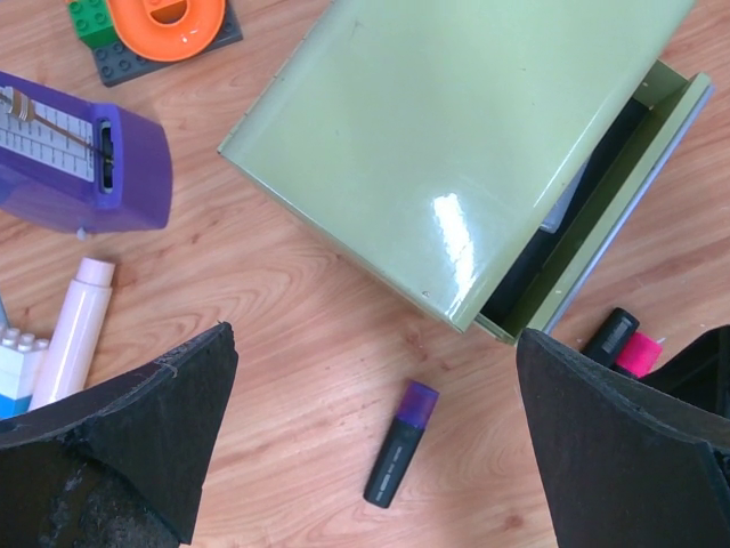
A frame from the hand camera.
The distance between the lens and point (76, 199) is 13.8 in.
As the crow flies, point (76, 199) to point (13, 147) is 2.3 in.
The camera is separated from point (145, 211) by 15.7 in.
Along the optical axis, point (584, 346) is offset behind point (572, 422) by 12.1 in.
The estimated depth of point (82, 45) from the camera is 17.6 in.
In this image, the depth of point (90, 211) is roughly 14.8 in.
